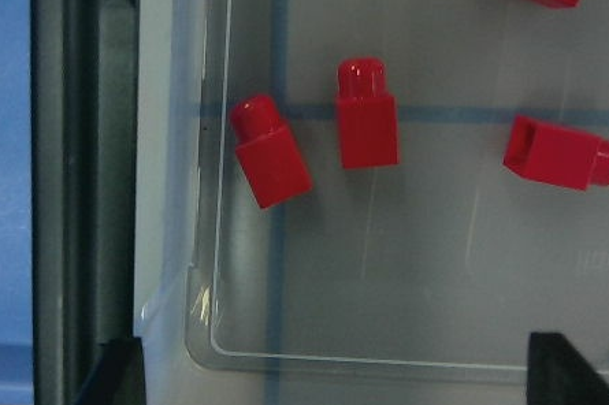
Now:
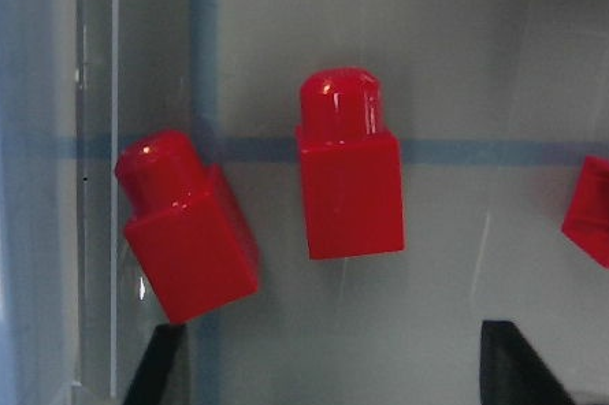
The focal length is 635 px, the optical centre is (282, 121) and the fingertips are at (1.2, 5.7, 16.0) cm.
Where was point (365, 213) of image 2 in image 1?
[375, 139]
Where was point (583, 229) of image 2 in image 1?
[516, 161]
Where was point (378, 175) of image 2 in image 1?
[383, 117]
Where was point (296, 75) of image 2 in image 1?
[334, 64]
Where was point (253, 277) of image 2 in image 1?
[309, 180]
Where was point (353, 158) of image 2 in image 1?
[367, 107]
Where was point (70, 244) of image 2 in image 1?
[195, 168]
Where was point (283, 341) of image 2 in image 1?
[325, 234]
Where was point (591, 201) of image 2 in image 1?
[520, 144]
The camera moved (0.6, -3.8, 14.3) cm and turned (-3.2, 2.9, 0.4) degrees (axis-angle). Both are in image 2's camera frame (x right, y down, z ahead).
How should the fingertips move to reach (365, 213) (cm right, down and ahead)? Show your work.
Match in image 1: (375, 139)
Lens distortion: small
With the camera's turn undone = (375, 139) rotated by (3.2, -2.9, -0.4) degrees = (342, 103)
Disparity in y = 103 - 213 = -110 px
Pixels from centre = 103 - 121 = -18 px
Depth = (focal length * move down - pixels from centre * move ahead) / disparity = (635 * (-3.8) - (-18) * 14.3) / (-110) = (-2413 - (-257.4)) / (-110) = -2155.6 / (-110) = 19.6 cm
Right of the camera = (x - centre x) * depth / focal length = (365 - 282) * 19.6 / 635 = 2.6 cm
Down from the camera = (y - centre y) * depth / focal length = (213 - 121) * 19.6 / 635 = 2.8 cm
Offset = (right, down, depth) - fingertips = (2.6, 2.8, 19.6) - (1.2, 5.7, 16.0) = (1.4, -2.9, 3.6) cm
Between the fingers? no
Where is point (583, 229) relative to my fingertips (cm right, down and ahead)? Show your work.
Match in image 1: (516, 161)
Lens distortion: small
With the camera's turn undone = (516, 161) rotated by (3.2, -2.9, -0.4) degrees = (480, 124)
Disparity in y = 124 - 229 = -105 px
Pixels from centre = 124 - 121 = 3 px
Depth = (focal length * move down - pixels from centre * move ahead) / disparity = (635 * (-3.8) - 3 * 14.3) / (-105) = (-2413 - 42.9) / (-105) = -2455.9 / (-105) = 23.4 cm
Right of the camera = (x - centre x) * depth / focal length = (583 - 282) * 23.4 / 635 = 11.1 cm
Down from the camera = (y - centre y) * depth / focal length = (229 - 121) * 23.4 / 635 = 4.0 cm
Offset = (right, down, depth) - fingertips = (11.1, 4.0, 23.4) - (1.2, 5.7, 16.0) = (9.9, -1.7, 7.4) cm
Between the fingers? no
